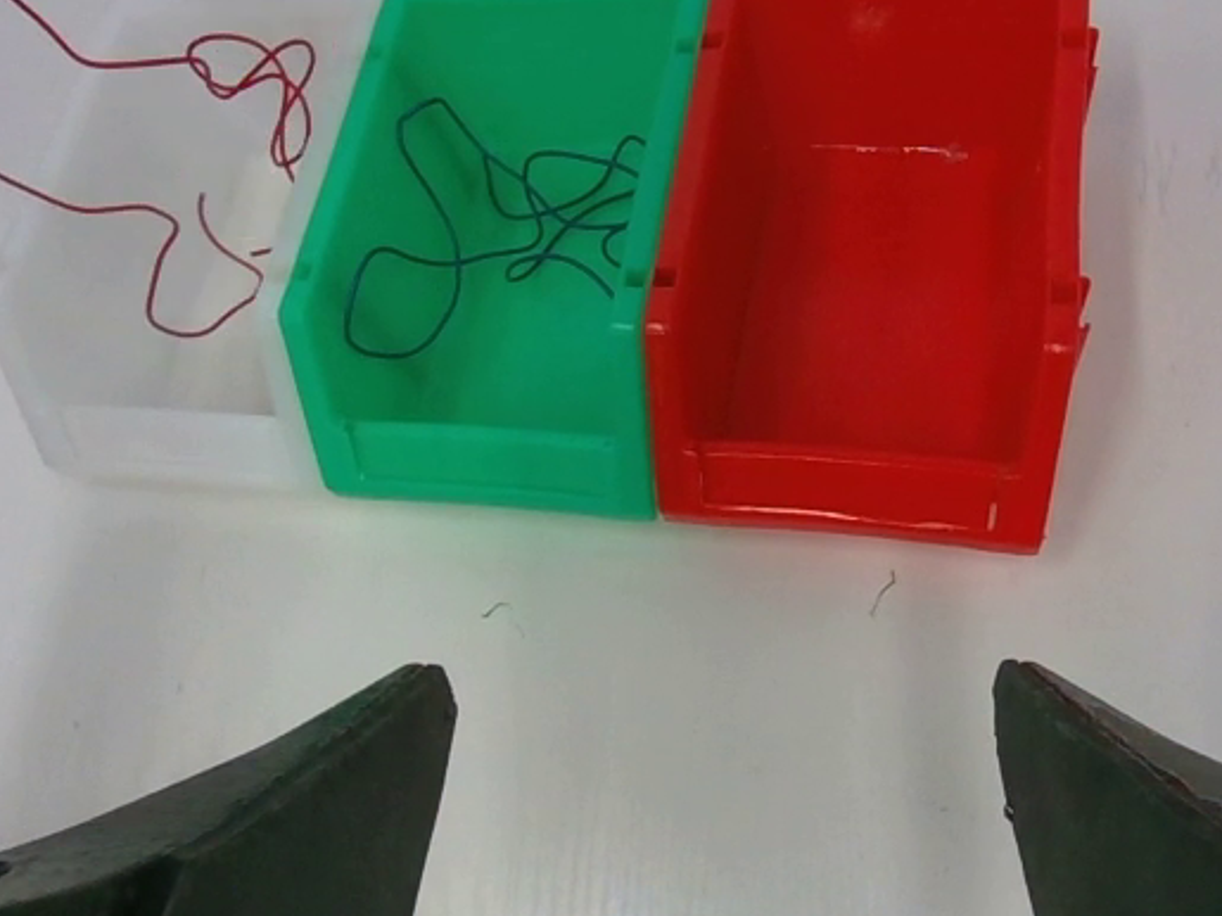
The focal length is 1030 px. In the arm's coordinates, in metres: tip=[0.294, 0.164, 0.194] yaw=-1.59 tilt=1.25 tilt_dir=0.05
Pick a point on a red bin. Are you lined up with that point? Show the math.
Red bin: at (867, 300)
Where the gripper would land, going straight down: (838, 823)
Error right in the image ≈ 0.018 m
Error up in the image ≈ 0.186 m
Image right, in the arm's axes = (cos(yaw), sin(yaw)) = (cos(-1.59), sin(-1.59)) = (-0.019, -1.000)
Image up, in the arm's axes = (-sin(yaw), cos(yaw)) = (1.000, -0.019)
Move = error right × image right + error up × image up = 0.018 × (-0.019, -1.000) + 0.186 × (1.000, -0.019) = (0.186, -0.022) m
Target = tip + move = (0.294, 0.164) + (0.186, -0.022) = (0.480, 0.142) m
Length of the move = √(0.186² + (-0.022)²) = 0.187 m
Lined up (within 0.02 m)? 0.187 ≥ 0.02, so no
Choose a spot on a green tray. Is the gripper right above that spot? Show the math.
Green tray: at (544, 86)
Where the gripper would land, going straight down: (838, 823)
Error right in the image ≈ -0.095 m
Error up in the image ≈ 0.267 m
Image right, in the arm's axes = (cos(yaw), sin(yaw)) = (cos(-1.59), sin(-1.59)) = (-0.019, -1.000)
Image up, in the arm's axes = (-sin(yaw), cos(yaw)) = (1.000, -0.019)
Move = error right × image right + error up × image up = -0.095 × (-0.019, -1.000) + 0.267 × (1.000, -0.019) = (0.269, 0.090) m
Target = tip + move = (0.294, 0.164) + (0.269, 0.090) = (0.563, 0.254) m
Length of the move = √(0.269² + 0.090²) = 0.284 m
Lined up (within 0.02 m)? 0.284 ≥ 0.02, so no
